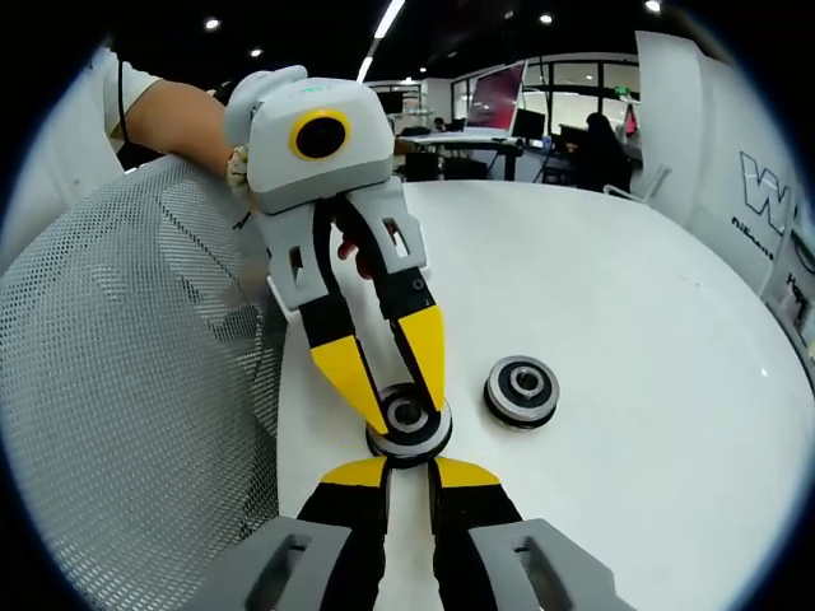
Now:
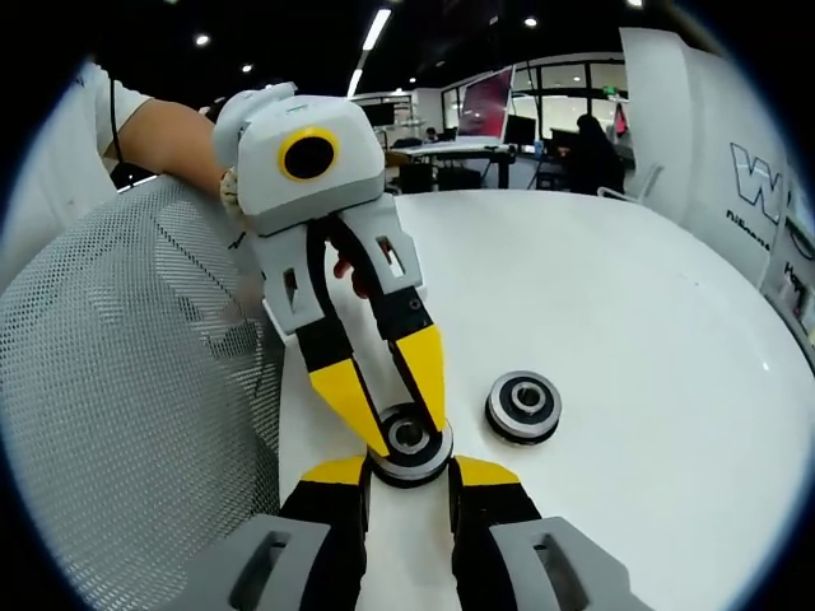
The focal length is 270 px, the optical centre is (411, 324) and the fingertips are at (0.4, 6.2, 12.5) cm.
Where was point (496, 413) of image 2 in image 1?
[494, 395]
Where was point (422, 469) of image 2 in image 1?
[419, 449]
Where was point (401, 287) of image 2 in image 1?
[405, 267]
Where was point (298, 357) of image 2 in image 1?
[301, 333]
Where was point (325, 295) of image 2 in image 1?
[329, 274]
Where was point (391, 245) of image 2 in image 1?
[397, 226]
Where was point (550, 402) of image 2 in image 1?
[548, 388]
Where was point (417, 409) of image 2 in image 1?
[416, 389]
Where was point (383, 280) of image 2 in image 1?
[388, 260]
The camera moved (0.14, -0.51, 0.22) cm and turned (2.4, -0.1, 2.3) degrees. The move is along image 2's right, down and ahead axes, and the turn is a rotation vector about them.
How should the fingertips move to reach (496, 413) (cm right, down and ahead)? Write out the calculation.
Match in image 1: (494, 395)
Lens distortion: small
With the camera's turn undone = (494, 395) rotated by (-2.4, 0.1, -2.3) degrees = (499, 404)
Disparity in y = 404 - 413 = -9 px, too small to triangulate
Estimated depth ~ 13.1 cm
Right of the camera ~ 4.4 cm
Down from the camera ~ 4.6 cm
Offset = (right, down, depth) - fingertips = (4.4, 4.6, 13.1) - (0.4, 6.2, 12.5) = (4.0, -1.6, 0.6) cm
If I closed now, would that point be between the fingertips? maybe
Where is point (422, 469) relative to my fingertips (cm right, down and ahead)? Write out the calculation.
Match in image 1: (419, 449)
Lens distortion: small
With the camera's turn undone = (419, 449) rotated by (-2.4, 0.1, -2.3) degrees = (425, 463)
Disparity in y = 463 - 469 = -6 px, too small to triangulate
Estimated depth ~ 11.0 cm
Right of the camera ~ 0.5 cm
Down from the camera ~ 6.6 cm
Offset = (right, down, depth) - fingertips = (0.5, 6.6, 11.0) - (0.4, 6.2, 12.5) = (0.1, 0.4, -1.5) cm
If I closed now, would that point be between the fingertips? yes
